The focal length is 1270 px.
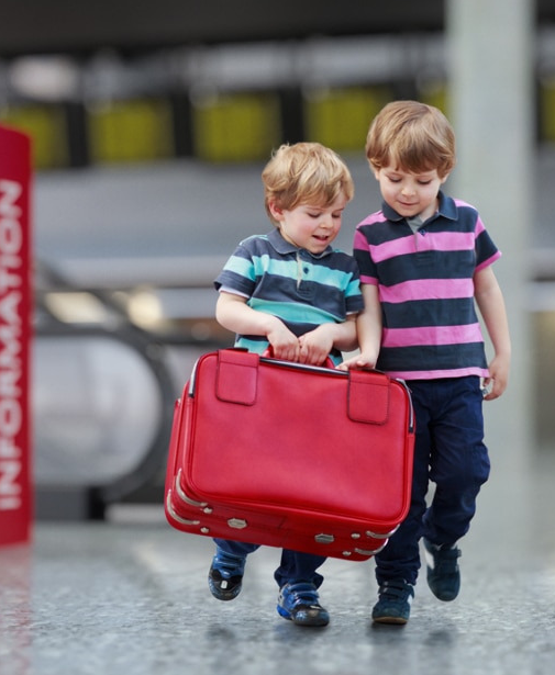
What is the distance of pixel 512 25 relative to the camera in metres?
9.59

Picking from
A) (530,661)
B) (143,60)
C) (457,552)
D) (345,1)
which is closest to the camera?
(530,661)

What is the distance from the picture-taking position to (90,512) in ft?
19.6

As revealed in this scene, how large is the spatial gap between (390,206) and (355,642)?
1038 millimetres

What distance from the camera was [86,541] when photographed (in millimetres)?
5157

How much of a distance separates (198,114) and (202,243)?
5.16 ft

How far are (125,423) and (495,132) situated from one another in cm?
411

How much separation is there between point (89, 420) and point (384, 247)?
449cm

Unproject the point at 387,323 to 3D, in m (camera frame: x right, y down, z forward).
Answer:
(0.27, -0.03, 3.10)

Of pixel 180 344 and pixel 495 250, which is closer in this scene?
pixel 495 250

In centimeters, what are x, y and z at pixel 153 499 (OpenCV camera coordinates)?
(-61, 80, 623)

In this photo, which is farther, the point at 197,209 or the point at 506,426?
the point at 197,209

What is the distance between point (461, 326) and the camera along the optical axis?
3.07m

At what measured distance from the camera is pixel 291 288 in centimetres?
303

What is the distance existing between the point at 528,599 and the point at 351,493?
3.18ft

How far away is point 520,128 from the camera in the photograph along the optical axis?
31.6ft

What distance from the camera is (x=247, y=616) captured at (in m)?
3.31

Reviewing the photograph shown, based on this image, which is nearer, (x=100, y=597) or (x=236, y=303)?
(x=236, y=303)

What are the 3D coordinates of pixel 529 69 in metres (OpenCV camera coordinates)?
(1.93, -2.06, 9.78)

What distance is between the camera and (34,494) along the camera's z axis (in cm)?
600

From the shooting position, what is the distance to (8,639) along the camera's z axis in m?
2.97

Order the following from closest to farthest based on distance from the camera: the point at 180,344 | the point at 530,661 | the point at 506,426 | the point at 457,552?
the point at 530,661 → the point at 457,552 → the point at 180,344 → the point at 506,426

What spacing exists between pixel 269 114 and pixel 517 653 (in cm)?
1236
